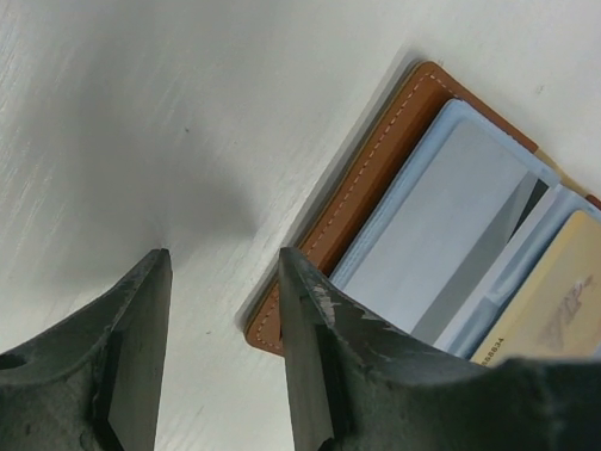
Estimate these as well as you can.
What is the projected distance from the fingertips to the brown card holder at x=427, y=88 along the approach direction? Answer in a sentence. In the gripper's forward direction, the gap from the tips to the brown card holder at x=427, y=88 measures 1.6 inches.
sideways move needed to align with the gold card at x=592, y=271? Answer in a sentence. Measured sideways from the fingers, the position of the gold card at x=592, y=271 is 5.6 inches to the right.
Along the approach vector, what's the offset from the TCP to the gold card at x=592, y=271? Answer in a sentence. Along where the gripper points, the separation between its tips and the gold card at x=592, y=271 is 0.8 inches.
